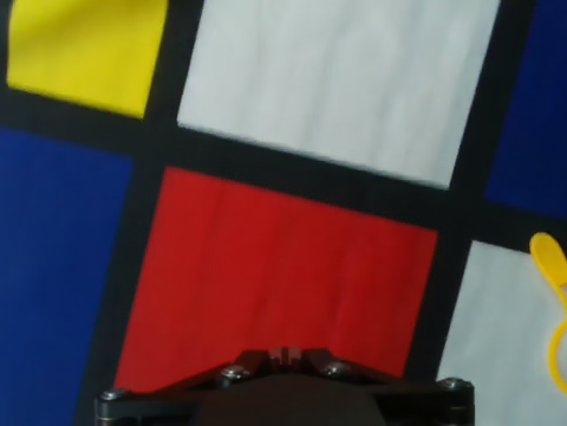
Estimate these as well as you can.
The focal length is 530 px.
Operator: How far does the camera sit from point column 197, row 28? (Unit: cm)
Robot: 31.6 cm.
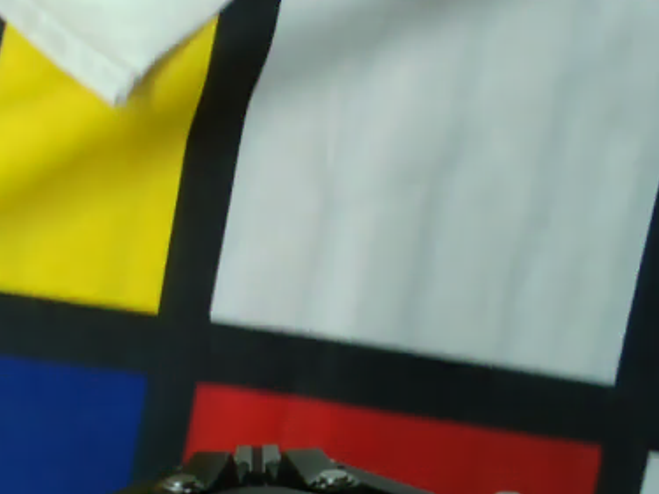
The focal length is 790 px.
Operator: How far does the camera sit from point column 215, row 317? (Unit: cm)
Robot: 31.1 cm.
